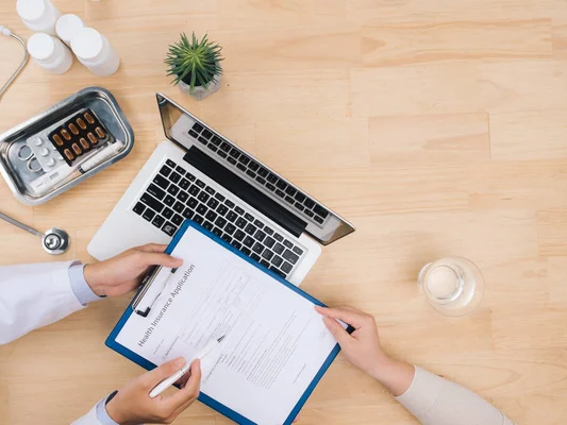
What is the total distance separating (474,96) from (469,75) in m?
0.04

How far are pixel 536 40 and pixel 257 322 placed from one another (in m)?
0.71

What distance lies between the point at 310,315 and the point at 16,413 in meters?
0.56

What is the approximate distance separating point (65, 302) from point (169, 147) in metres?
0.32

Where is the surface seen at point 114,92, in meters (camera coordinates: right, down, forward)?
(-0.30, -0.21, 0.94)

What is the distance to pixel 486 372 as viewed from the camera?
0.95 m

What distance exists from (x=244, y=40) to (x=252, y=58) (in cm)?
4

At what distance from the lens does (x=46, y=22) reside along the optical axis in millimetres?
860

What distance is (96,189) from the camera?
0.93 m

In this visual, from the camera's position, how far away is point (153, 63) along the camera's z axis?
3.07 feet

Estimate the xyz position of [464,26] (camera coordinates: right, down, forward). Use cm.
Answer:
(33, -34, 94)

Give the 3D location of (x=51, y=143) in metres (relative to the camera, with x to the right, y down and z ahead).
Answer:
(-0.41, -0.12, 0.92)

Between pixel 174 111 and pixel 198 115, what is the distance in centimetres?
7

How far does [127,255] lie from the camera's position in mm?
842

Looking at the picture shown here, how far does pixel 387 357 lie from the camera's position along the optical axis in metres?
0.91

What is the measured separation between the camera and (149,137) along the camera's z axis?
933mm

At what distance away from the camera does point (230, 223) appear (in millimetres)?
886

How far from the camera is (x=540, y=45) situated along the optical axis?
95cm
